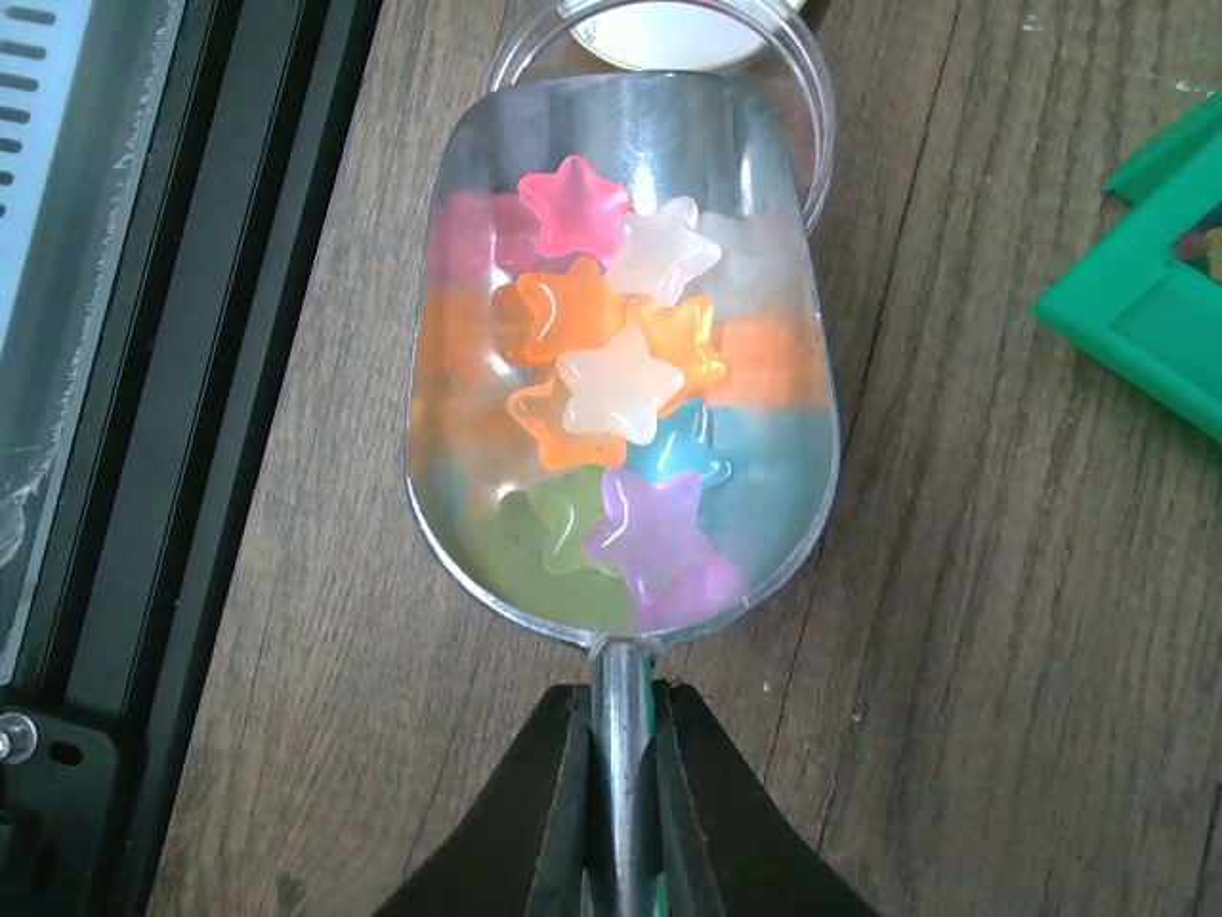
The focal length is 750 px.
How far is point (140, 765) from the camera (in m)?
0.23
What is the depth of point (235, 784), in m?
0.23
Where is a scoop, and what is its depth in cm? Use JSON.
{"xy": [625, 428], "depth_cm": 10.5}
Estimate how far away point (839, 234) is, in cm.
22.5
